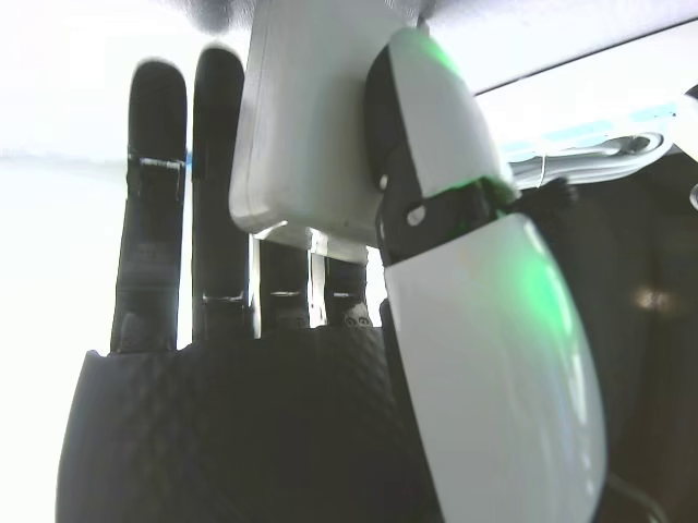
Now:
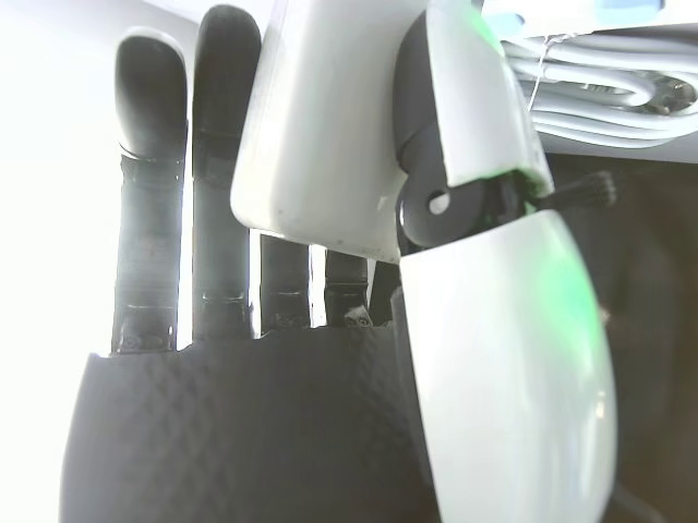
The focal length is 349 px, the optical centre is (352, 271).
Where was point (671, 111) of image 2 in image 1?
[635, 151]
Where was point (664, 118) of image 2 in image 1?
[632, 156]
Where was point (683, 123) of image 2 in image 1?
[645, 158]
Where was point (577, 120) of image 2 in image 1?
[576, 171]
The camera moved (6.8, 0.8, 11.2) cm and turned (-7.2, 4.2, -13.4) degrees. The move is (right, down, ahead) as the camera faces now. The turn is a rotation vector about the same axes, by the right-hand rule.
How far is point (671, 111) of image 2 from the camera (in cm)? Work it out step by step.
Match in image 1: (635, 151)
Lens distortion: too large to triangulate
Depth by eye ≈ 19.0 cm
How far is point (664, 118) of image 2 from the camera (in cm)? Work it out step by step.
Match in image 1: (632, 156)
Lens distortion: too large to triangulate
Depth by eye ≈ 19.0 cm
